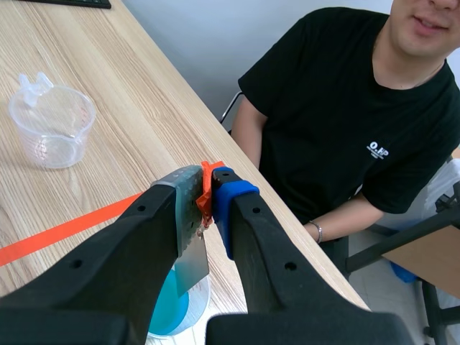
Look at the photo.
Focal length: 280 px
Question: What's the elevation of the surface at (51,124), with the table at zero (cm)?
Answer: 1.6 centimetres

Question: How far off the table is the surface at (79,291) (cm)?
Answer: 32.5 centimetres

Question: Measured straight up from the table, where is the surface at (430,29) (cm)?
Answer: 33.3 centimetres

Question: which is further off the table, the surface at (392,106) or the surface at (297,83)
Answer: the surface at (392,106)

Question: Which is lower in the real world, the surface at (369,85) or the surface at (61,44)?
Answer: the surface at (61,44)

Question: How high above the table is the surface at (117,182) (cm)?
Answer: 0.0 centimetres

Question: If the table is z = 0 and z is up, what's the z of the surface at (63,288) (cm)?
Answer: 32.4 centimetres

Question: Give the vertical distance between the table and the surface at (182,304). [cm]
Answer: 2.9 centimetres

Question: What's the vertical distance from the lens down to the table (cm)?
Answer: 39.1 centimetres

